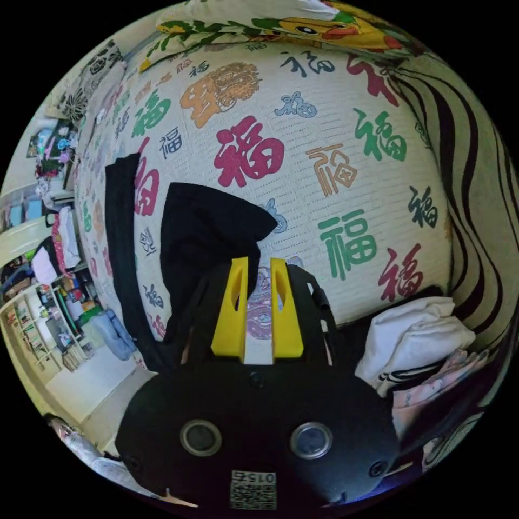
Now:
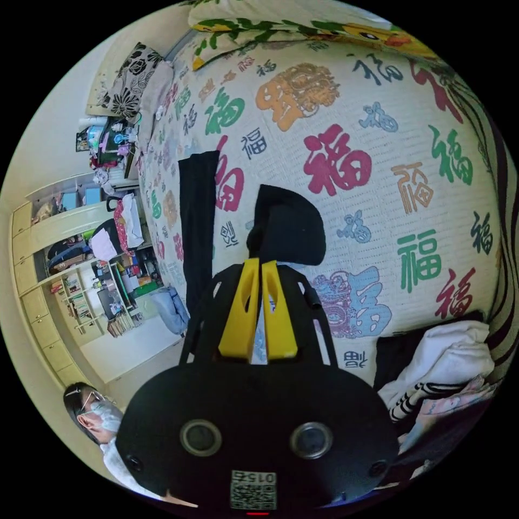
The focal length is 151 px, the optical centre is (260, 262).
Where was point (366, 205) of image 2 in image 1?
[279, 192]
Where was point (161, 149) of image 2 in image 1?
[95, 155]
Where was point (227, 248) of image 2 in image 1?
[147, 257]
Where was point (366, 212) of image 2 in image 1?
[279, 199]
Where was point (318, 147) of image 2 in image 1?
[229, 139]
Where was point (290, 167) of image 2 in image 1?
[201, 162]
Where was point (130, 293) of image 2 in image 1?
[76, 320]
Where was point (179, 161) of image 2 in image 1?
[106, 167]
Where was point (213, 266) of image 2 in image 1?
[138, 278]
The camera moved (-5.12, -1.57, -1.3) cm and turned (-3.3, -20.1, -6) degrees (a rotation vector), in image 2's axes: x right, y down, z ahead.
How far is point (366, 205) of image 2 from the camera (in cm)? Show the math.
Match in image 1: (279, 192)
Lens distortion: too large to triangulate
Estimated depth ≈ 17.0 cm
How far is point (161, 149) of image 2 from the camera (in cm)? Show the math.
Match in image 1: (95, 155)
Lens distortion: too large to triangulate
Estimated depth ≈ 44.9 cm
